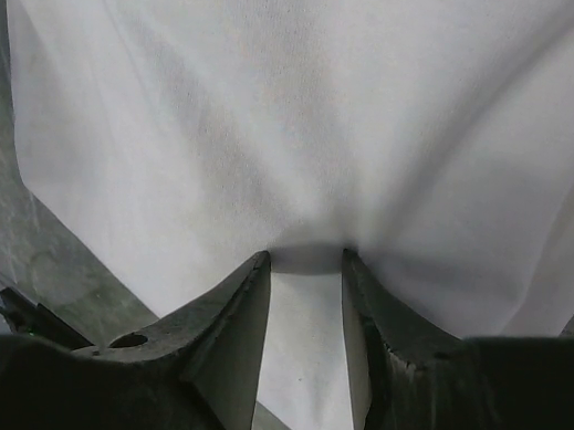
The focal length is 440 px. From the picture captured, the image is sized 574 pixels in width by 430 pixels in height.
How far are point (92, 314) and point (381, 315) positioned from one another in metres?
0.350

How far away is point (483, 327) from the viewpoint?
0.126 meters

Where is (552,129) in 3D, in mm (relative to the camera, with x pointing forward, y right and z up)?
(94, 60, 19)

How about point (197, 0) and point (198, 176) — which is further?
point (198, 176)

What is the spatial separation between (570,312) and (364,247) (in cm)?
6.1

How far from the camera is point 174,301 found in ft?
0.706

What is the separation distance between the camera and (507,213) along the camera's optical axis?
107 mm

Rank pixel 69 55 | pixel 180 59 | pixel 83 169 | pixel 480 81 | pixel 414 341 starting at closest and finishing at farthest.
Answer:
pixel 414 341
pixel 480 81
pixel 180 59
pixel 69 55
pixel 83 169

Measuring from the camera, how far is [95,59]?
0.609ft

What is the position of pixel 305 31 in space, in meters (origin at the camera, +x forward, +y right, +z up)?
(0.119, 0.005, 0.051)

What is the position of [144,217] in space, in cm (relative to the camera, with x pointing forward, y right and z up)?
(20.7, -6.6, -0.1)

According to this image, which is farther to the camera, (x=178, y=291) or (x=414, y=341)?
(x=178, y=291)

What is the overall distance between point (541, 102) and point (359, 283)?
6.0 centimetres

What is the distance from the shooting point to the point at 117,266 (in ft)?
0.773

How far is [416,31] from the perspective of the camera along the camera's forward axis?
0.331 ft

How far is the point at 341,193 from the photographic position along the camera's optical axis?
13.4cm

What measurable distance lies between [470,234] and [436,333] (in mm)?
45

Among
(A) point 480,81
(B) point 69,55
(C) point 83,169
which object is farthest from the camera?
(C) point 83,169

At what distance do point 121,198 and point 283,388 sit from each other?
0.388 ft

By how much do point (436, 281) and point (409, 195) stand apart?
0.029 m

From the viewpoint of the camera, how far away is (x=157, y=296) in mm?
222

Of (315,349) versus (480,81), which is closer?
(480,81)

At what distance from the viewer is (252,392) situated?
0.346 ft
